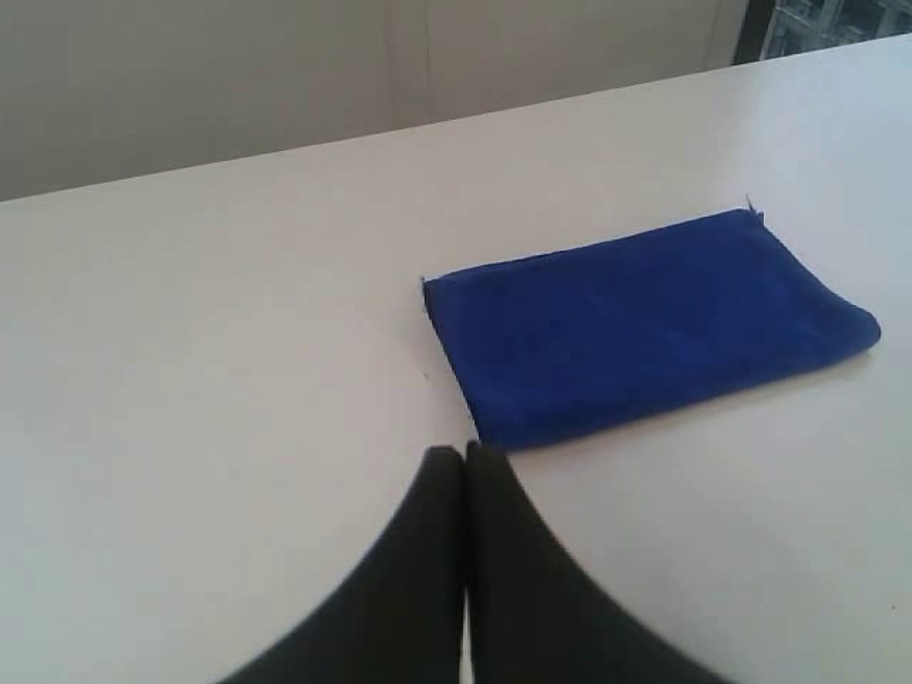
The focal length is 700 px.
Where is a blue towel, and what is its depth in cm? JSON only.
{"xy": [641, 321], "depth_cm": 50.8}
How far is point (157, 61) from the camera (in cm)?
83.3
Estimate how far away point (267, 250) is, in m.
0.610
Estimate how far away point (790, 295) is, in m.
0.522
